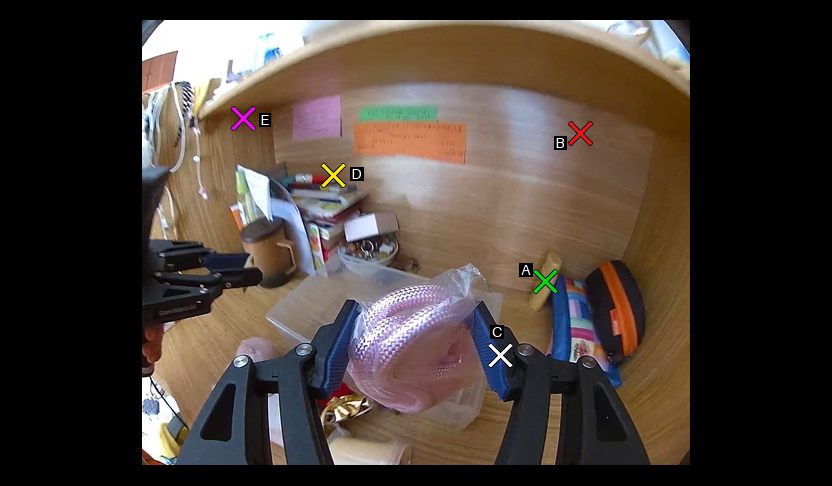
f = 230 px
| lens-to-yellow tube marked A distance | 31 cm |
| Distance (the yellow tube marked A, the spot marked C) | 30 cm |
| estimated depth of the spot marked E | 34 cm |
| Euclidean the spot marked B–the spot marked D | 46 cm |
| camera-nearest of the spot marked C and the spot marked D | The spot marked C |
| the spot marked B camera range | 24 cm |
